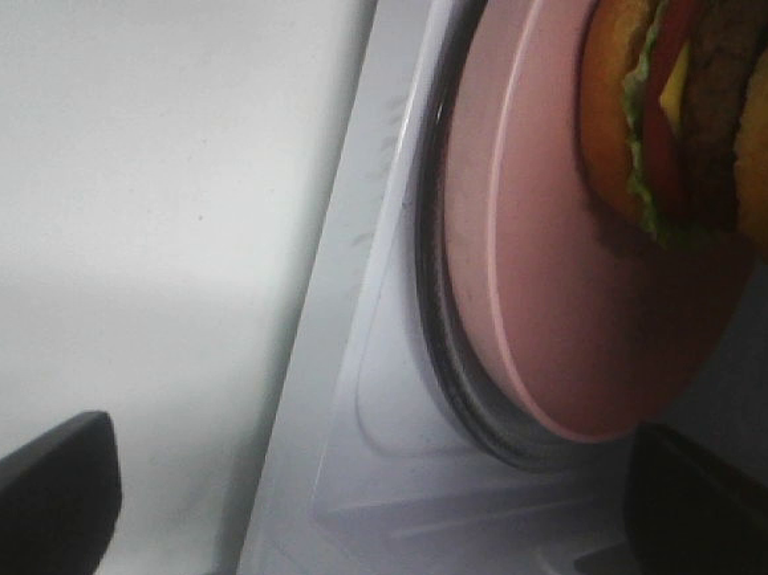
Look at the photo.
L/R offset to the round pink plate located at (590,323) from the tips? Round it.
Right by 9 centimeters.
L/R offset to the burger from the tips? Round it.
Right by 10 centimeters.
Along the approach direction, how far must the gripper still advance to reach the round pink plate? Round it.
16 centimeters.
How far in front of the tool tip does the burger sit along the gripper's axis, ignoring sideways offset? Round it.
11 centimeters.
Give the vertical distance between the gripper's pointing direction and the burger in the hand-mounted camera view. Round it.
Up by 5 centimeters.
